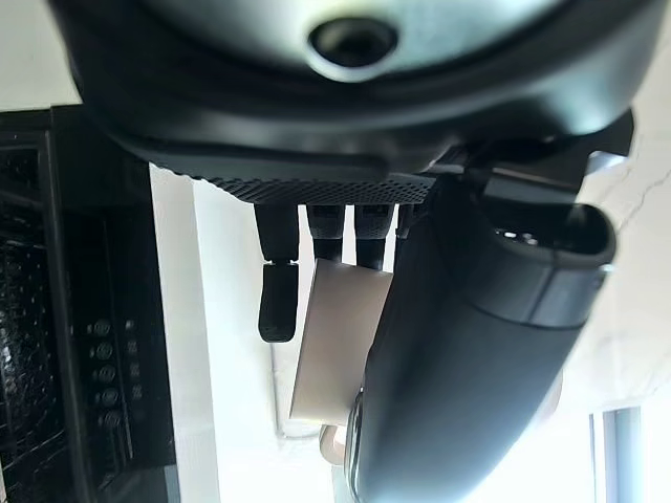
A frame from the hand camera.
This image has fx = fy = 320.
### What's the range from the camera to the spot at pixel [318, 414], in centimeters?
Maybe 13.4 centimeters.

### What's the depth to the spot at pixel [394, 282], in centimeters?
Around 7.8 centimeters.

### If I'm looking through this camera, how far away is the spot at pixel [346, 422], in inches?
I'd say 5.3 inches.

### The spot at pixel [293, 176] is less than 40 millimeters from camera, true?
nope

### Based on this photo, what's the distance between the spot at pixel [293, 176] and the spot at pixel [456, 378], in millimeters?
Straight line: 54 millimeters.

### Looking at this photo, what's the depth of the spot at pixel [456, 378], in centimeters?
Approximately 6.7 centimeters.

